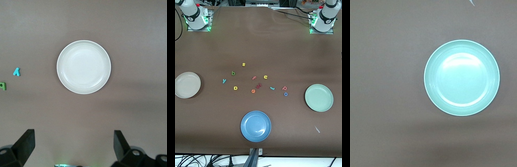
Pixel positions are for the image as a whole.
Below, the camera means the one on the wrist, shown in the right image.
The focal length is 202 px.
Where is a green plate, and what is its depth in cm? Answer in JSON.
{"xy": [461, 77], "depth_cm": 54.6}
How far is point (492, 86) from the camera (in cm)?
54.0
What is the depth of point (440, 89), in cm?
54.7
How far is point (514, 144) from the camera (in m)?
0.58
